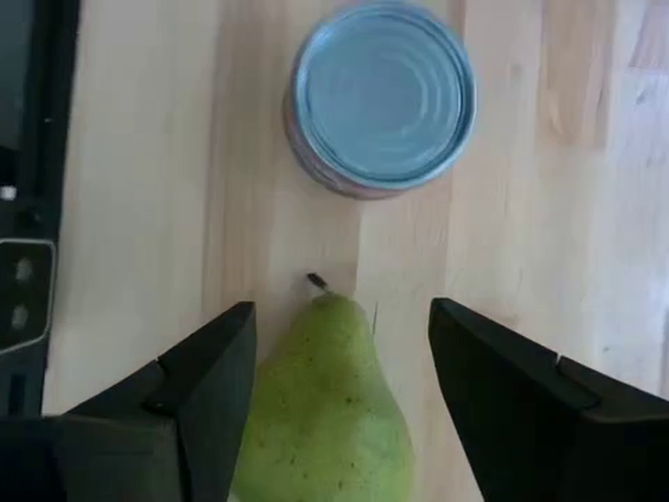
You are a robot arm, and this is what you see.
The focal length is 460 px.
> How far ahead of the fingertips, in the direction they point, is the tuna can near (382, 95) (cm)? Answer in a sentence.
In the gripper's forward direction, the gap from the tips to the tuna can near (382, 95) measures 11.0 cm.
> How far ahead of the fingertips, in the direction they point, is the pear near (324, 405) (cm)? Answer in a sentence.
In the gripper's forward direction, the gap from the tips to the pear near (324, 405) measures 3.3 cm.
> is the gripper right of the tuna can near (382, 95)
No
> how much do i slide the jaws over and up or down so they're lined up on the pear near (324, 405)
Answer in cm. Answer in a sentence.
Getting the TCP in line with the pear near (324, 405) takes 0.6 cm to the left and 5.1 cm down.
